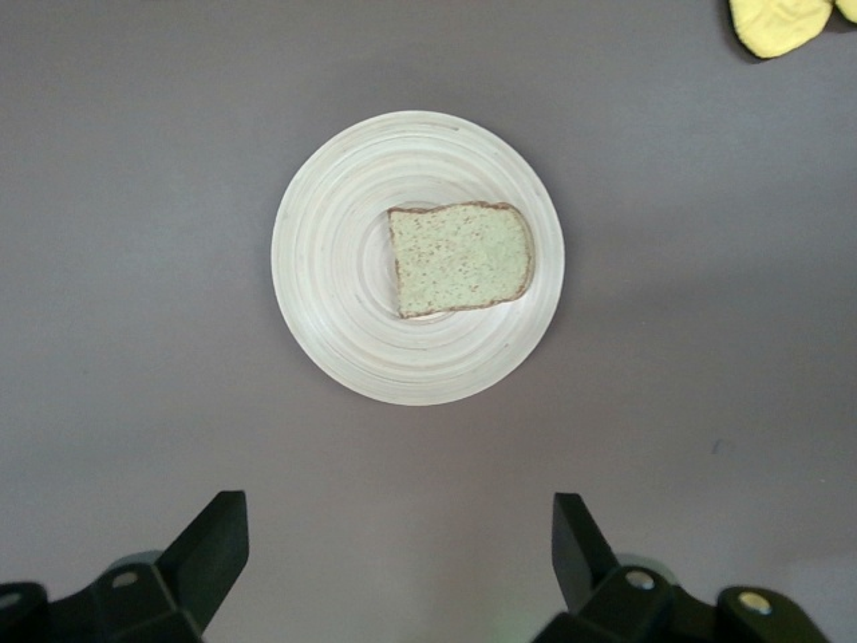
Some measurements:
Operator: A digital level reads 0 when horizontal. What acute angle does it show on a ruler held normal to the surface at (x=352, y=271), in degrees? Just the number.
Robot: 80
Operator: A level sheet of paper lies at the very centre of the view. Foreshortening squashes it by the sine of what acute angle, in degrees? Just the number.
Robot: 79
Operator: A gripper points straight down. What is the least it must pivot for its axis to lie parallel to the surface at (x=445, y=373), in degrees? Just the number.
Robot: 72
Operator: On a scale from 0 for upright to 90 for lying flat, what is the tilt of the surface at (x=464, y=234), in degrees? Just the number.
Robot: 82
